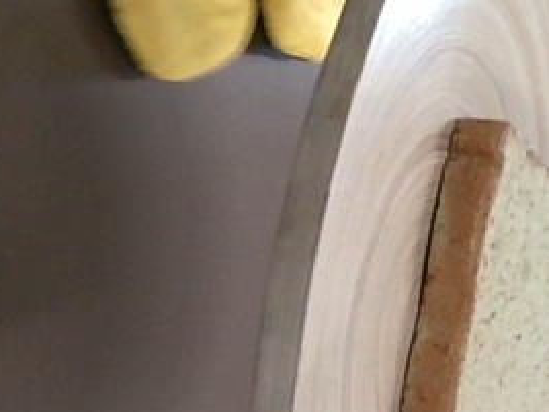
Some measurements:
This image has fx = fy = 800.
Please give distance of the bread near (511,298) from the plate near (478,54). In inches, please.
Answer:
They're about 3.1 inches apart.
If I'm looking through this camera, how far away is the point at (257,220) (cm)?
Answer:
44.1 centimetres.
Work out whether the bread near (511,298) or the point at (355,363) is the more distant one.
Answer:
Looks like the bread near (511,298).
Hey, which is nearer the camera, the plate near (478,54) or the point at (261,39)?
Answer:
That would be the plate near (478,54).
